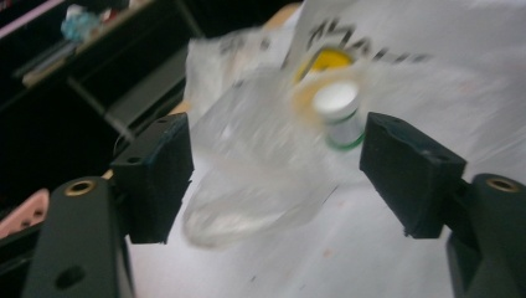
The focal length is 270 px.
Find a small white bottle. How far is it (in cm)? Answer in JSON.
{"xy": [335, 102], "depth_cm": 24.3}
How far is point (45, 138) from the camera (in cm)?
143.5
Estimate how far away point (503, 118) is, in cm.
22.1
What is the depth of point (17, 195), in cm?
152.8
